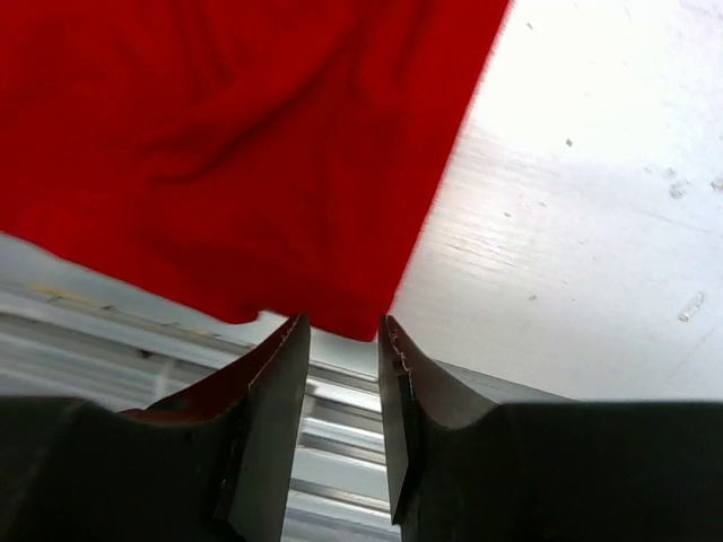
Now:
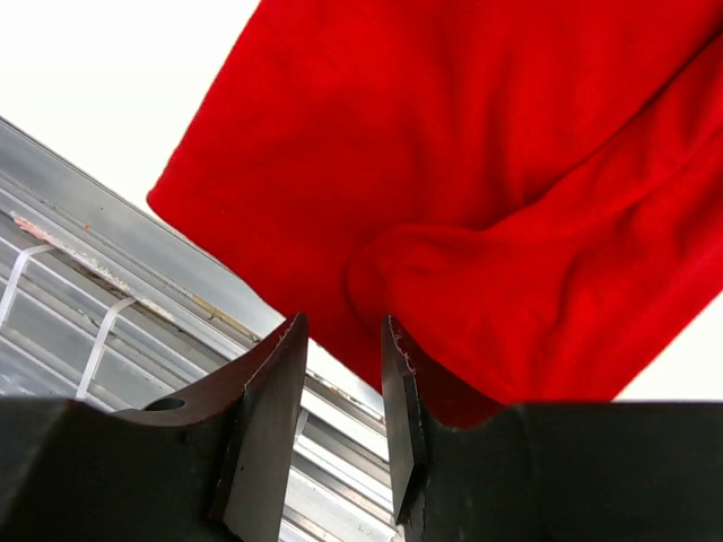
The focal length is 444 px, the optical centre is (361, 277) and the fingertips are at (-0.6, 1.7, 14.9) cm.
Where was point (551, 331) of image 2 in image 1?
[322, 204]
